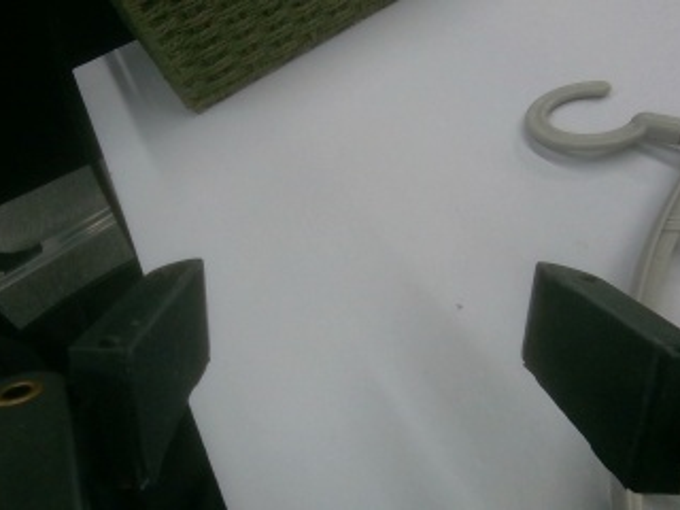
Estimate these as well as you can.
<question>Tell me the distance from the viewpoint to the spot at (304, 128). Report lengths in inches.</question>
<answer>Its depth is about 12.5in.</answer>
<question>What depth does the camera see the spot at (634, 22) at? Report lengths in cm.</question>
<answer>Roughly 30.3cm from the viewpoint.</answer>
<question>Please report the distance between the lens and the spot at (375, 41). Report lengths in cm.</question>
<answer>It's roughly 36.3cm from the lens.</answer>
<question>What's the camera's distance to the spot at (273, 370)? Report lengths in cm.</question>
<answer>The camera is 21.7cm from the spot at (273, 370).</answer>
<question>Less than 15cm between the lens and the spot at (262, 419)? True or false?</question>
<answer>false</answer>
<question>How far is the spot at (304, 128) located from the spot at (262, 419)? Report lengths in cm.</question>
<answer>It comes to 19.8cm.</answer>
